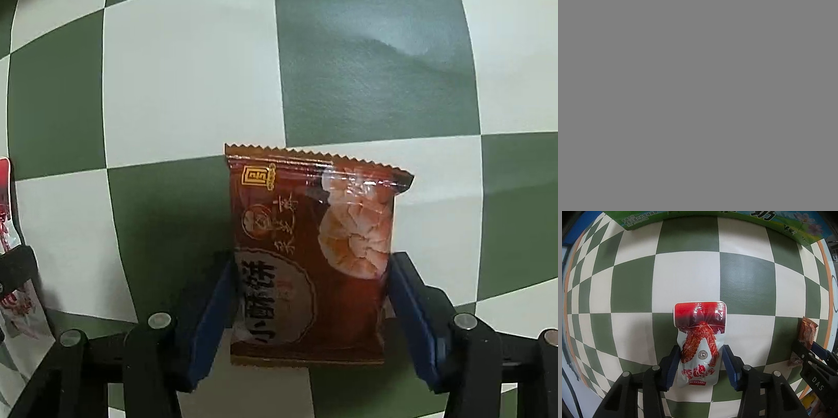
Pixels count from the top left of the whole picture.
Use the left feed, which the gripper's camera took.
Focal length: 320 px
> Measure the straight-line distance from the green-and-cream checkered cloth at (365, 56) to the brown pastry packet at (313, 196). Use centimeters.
That's roughly 5.5 centimeters.
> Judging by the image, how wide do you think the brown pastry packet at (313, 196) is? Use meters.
roughly 0.055 meters
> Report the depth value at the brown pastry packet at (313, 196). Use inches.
I'd estimate 4.2 inches.
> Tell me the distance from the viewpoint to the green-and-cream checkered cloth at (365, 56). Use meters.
I'd say 0.113 meters.
